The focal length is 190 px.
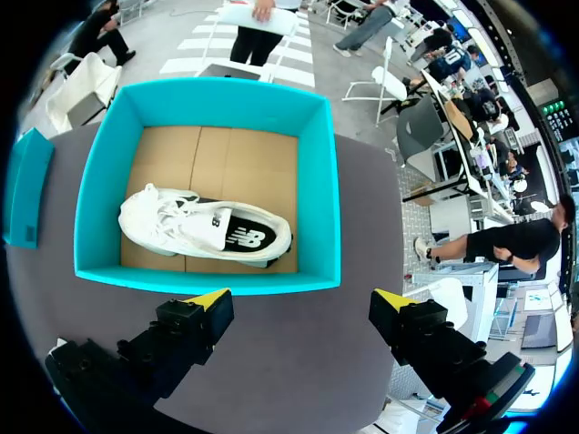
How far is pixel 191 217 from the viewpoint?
23.0cm

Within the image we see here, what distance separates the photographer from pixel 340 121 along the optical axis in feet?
4.936

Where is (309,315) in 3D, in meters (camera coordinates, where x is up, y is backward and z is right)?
(-0.197, -0.348, 0.037)

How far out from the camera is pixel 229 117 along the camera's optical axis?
323 millimetres

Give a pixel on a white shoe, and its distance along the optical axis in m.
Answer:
[203,227], 0.227 m

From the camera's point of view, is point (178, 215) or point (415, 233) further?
point (415, 233)

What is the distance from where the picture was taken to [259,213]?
10.35 inches

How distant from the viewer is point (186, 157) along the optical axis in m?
0.321

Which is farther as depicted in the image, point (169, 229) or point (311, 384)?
point (311, 384)

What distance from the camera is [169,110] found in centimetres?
26.8

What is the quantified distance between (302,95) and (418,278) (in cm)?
164.2

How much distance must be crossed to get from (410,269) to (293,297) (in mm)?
1618

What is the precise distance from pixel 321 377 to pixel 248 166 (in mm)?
495

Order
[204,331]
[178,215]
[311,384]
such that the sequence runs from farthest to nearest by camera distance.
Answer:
1. [311,384]
2. [178,215]
3. [204,331]

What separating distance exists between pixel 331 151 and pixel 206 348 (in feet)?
0.878

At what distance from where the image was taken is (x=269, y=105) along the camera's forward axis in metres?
0.297

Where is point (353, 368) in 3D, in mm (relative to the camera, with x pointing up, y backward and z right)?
(-384, -354, 156)

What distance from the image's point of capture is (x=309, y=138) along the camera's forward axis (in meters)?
0.335
